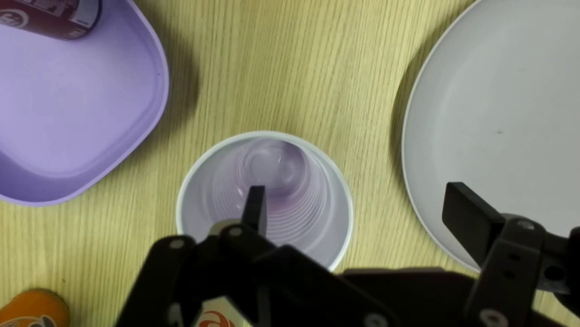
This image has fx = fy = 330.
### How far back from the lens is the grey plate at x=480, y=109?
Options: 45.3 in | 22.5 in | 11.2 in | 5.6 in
11.2 in

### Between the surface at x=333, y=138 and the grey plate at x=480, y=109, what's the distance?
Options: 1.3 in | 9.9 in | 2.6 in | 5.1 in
5.1 in

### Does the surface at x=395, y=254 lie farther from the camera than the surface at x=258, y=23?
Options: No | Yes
Yes

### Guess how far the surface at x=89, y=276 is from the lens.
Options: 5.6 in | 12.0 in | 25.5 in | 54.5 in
12.0 in

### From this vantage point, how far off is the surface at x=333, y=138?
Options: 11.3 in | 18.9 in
11.3 in

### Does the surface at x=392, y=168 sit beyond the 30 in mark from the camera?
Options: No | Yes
No

